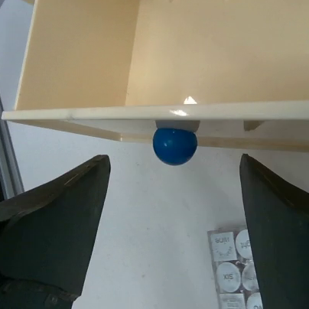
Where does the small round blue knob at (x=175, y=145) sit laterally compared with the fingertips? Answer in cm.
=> right by 0.2
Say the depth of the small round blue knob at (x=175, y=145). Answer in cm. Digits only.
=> 12.2
